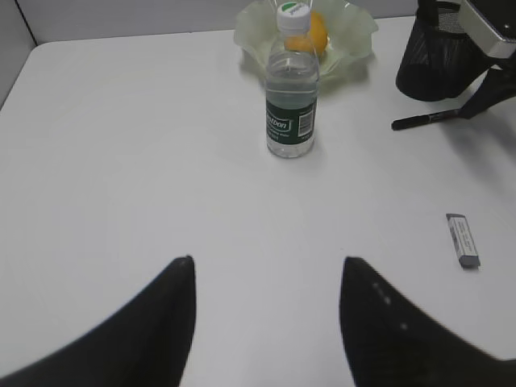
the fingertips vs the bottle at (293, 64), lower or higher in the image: lower
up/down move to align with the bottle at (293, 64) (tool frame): 4.1cm up
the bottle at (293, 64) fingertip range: 31.7cm
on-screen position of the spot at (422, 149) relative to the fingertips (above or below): above
